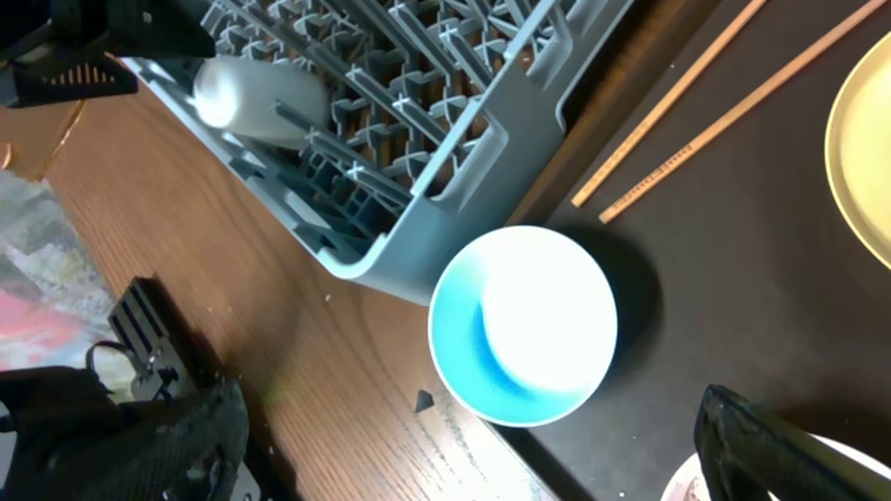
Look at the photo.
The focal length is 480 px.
closest to fingertips between the yellow plate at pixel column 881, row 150 and the chopstick at pixel column 620, row 204: the chopstick
